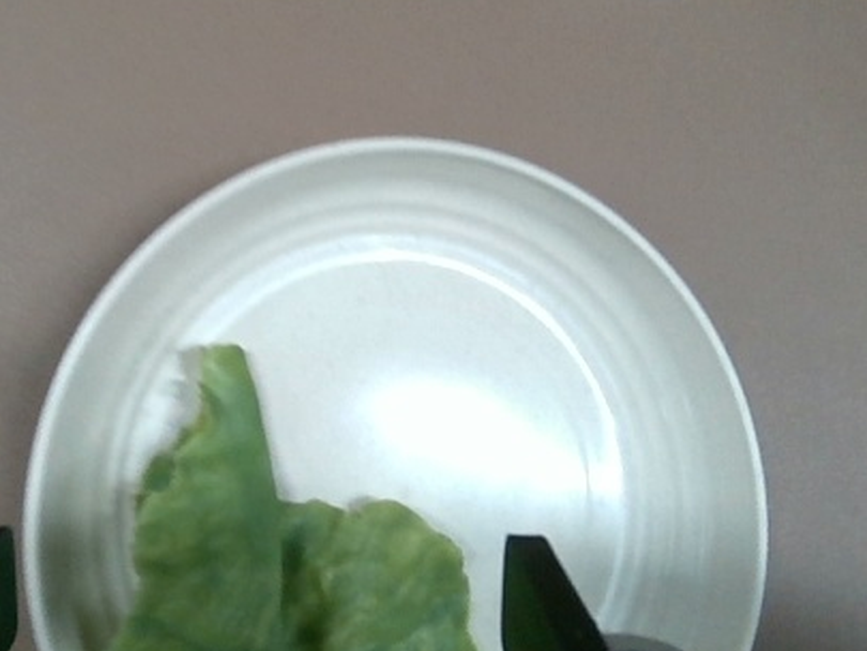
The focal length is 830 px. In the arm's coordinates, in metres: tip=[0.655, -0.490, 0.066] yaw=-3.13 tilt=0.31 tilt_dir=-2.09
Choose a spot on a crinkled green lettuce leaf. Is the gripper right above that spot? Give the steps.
Crinkled green lettuce leaf: pixel (287, 615)
Going straight down, the gripper lands at: (242, 538)
Gap right in the picture ≈ 0.013 m
Gap up in the picture ≈ -0.022 m
Picture right, in the arm's axes = (cos(yaw), sin(yaw)) = (cos(-3.13), sin(-3.13)) = (-1.000, -0.012)
Picture up, in the arm's axes = (-sin(yaw), cos(yaw)) = (0.012, -1.000)
Move = gap right × picture right + gap up × picture up = 0.013 × (-1.000, -0.012) + (-0.022) × (0.012, -1.000) = (-0.013, 0.022) m
New position = tip + move = (0.655, -0.490) + (-0.013, 0.022) = (0.642, -0.468) m
Length of the move = √((-0.013)² + 0.022²) = 0.026 m
Lined up (within 0.02 m)? 0.026 ≥ 0.02, so no
